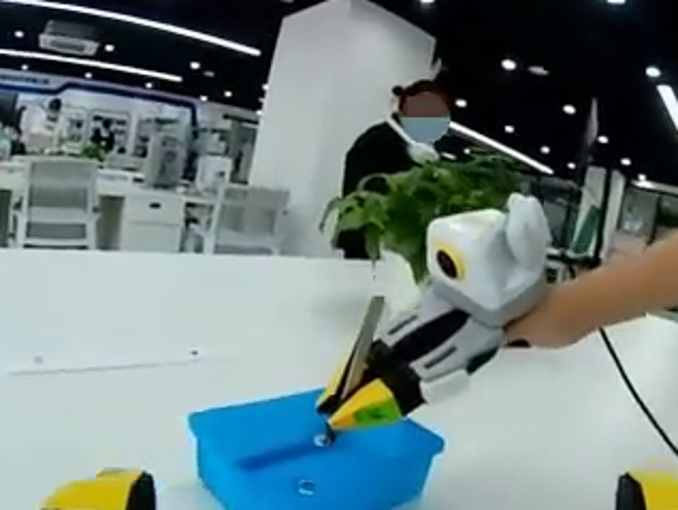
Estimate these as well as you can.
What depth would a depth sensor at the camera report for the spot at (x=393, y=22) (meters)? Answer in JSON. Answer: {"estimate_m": 3.51}
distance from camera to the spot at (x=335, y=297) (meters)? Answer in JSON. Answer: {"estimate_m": 0.96}
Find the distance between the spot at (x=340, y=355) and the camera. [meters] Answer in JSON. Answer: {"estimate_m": 0.62}
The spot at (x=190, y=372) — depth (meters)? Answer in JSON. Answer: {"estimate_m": 0.48}
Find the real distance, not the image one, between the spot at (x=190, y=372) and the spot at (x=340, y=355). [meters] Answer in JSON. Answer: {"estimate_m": 0.22}
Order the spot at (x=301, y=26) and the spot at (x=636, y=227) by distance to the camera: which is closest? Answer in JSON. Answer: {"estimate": "spot at (x=301, y=26)"}
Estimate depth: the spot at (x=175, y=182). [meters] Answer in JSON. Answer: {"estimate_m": 3.38}
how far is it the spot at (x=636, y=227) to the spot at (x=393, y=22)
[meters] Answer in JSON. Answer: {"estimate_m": 3.73}
